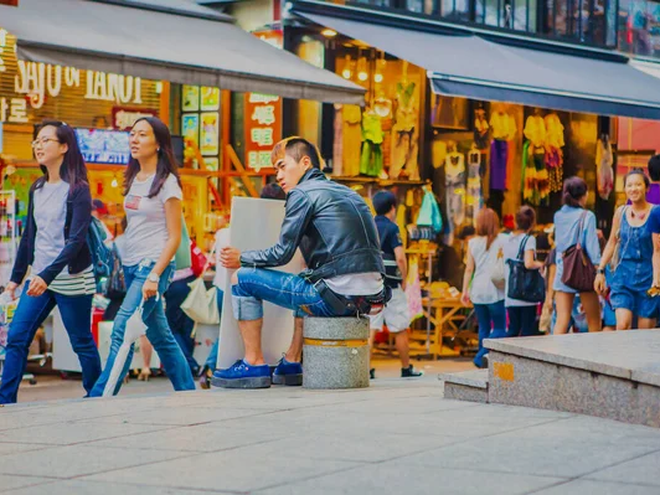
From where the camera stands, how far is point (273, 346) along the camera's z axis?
9727 mm

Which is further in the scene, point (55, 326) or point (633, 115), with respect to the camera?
point (633, 115)

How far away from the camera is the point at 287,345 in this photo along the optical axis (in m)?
9.80

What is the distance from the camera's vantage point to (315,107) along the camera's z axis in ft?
55.5

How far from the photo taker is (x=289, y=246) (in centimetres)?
879

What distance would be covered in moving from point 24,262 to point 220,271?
1.93 meters

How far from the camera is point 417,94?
62.2 ft

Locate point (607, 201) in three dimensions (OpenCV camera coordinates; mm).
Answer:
(4233, -701, 21578)

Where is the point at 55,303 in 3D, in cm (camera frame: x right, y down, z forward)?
(-181, 37, 929)

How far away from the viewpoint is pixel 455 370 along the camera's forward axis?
14500mm

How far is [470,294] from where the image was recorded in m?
14.8

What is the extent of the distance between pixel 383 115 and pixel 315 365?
9796mm

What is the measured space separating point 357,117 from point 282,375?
28.3 feet

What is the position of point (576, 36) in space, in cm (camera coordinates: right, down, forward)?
(357, -305, 2047)

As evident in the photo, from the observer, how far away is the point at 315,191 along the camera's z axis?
8.88 meters

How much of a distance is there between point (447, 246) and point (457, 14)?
3.06 meters

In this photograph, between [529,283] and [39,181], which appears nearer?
[39,181]

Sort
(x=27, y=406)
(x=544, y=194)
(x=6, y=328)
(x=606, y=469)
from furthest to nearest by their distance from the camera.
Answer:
(x=544, y=194), (x=6, y=328), (x=27, y=406), (x=606, y=469)

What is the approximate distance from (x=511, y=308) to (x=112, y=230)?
167 inches

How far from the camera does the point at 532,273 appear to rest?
45.8ft

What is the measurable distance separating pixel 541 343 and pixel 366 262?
1320 millimetres

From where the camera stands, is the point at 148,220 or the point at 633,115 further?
the point at 633,115

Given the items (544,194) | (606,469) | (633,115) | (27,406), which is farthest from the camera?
(544,194)
